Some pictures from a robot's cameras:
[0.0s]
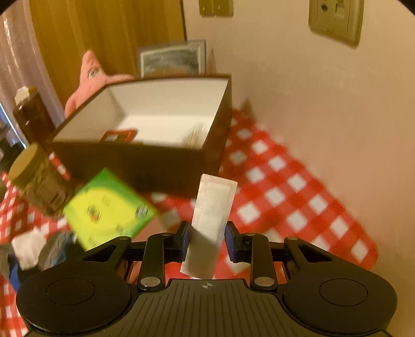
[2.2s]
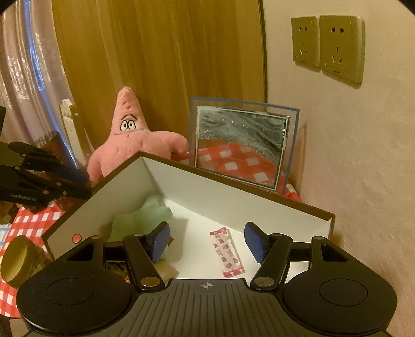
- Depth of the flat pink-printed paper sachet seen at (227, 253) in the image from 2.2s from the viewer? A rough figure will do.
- Around 30 cm.
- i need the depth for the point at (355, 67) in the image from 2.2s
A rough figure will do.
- Somewhere near 15 cm.
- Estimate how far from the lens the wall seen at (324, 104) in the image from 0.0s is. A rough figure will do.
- That's 25 cm.
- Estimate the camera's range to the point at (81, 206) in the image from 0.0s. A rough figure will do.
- 22 cm, roughly.
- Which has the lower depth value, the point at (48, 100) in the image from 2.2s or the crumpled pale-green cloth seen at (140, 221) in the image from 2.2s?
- The crumpled pale-green cloth seen at (140, 221) in the image from 2.2s, it seems.
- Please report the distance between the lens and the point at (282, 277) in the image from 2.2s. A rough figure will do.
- Its depth is about 6 cm.
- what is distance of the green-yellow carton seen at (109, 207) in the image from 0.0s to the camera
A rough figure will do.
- Looks like 22 cm.
